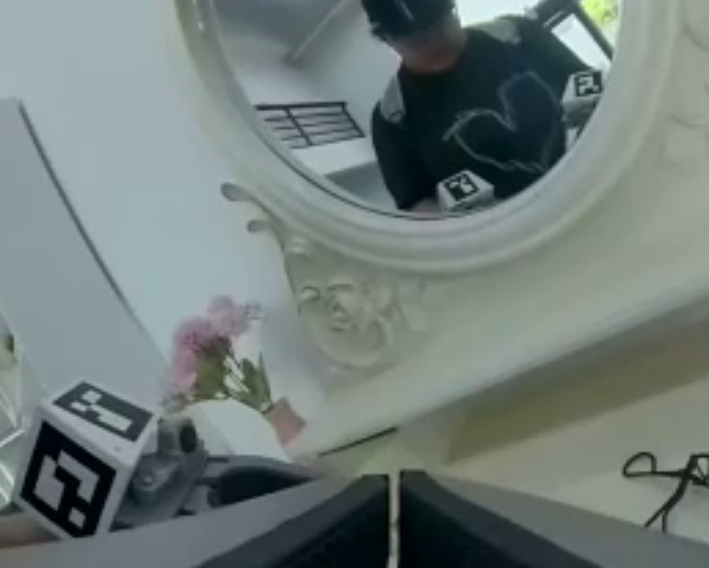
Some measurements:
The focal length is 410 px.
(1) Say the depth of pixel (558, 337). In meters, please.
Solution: ~0.282m
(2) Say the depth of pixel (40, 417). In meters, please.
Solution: ~0.187m
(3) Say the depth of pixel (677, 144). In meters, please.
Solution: ~0.274m
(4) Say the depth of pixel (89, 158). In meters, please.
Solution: ~0.806m
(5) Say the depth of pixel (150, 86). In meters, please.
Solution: ~0.622m
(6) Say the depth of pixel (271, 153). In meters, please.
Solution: ~0.508m
